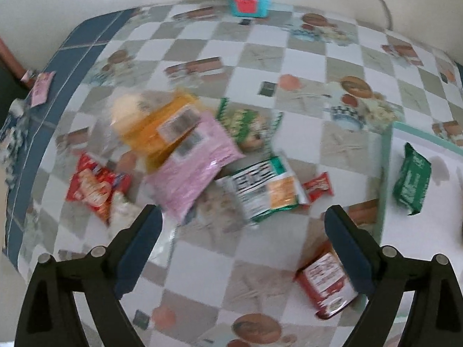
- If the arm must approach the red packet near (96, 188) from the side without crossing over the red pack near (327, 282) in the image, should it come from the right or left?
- Left
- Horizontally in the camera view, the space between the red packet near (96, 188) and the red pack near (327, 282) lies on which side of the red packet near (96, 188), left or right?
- Right
